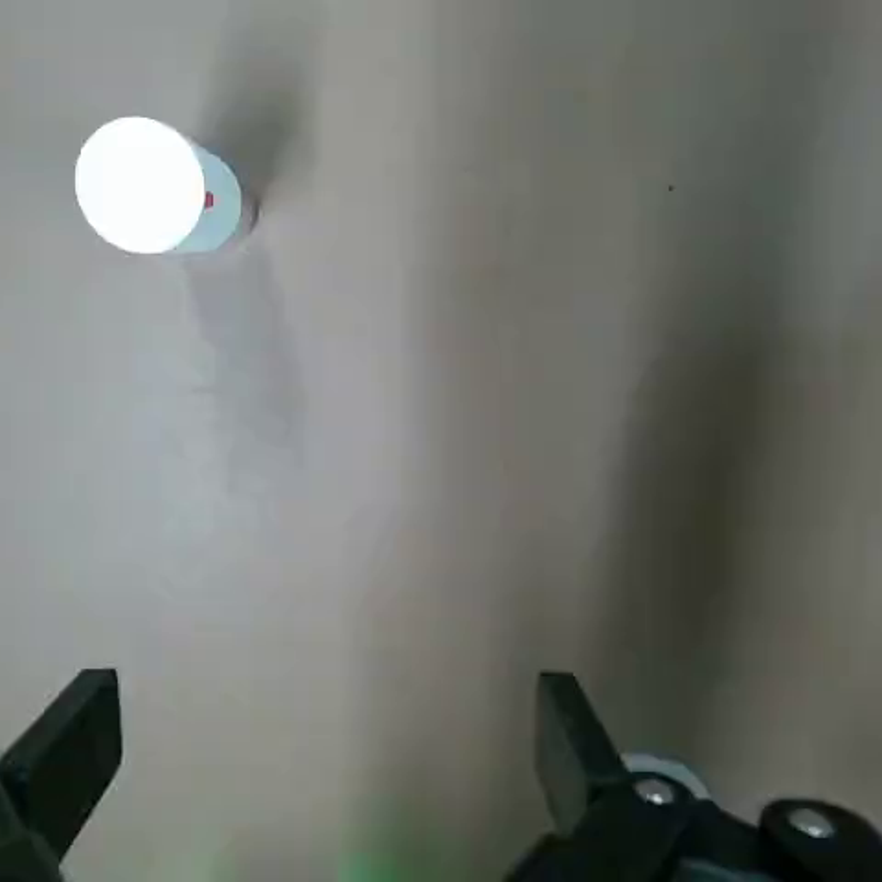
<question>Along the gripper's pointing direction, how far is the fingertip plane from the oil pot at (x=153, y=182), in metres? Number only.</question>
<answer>0.186</answer>
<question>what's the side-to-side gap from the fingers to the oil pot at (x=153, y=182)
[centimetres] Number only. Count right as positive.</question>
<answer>-9.4</answer>
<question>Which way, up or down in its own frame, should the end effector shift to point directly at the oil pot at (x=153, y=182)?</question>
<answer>up</answer>
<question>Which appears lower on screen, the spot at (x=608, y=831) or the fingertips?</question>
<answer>the spot at (x=608, y=831)</answer>
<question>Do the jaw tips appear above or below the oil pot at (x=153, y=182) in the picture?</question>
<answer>below</answer>
